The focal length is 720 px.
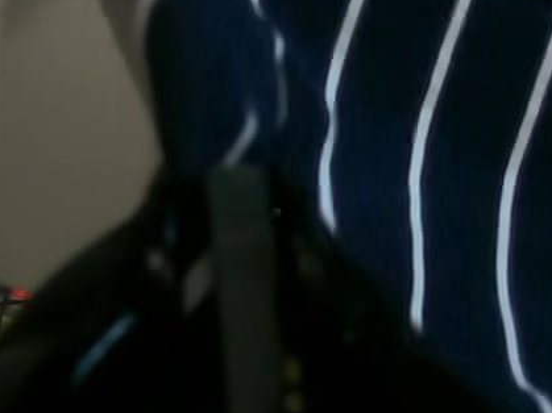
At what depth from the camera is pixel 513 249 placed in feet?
0.603

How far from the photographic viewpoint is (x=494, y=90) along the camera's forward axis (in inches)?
7.43

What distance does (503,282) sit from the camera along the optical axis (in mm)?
182

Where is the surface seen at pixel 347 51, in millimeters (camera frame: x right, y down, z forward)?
(17, -38, 183)

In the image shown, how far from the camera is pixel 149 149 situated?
18.4 cm

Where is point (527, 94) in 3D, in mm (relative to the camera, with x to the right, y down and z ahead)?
(64, -28, 190)

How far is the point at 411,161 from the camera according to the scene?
0.180m

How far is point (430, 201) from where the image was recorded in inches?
7.09

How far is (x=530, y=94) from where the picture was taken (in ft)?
0.625

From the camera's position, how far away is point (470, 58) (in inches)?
7.40

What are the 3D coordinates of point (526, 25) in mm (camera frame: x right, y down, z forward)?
(63, -46, 191)

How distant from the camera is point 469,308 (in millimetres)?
179
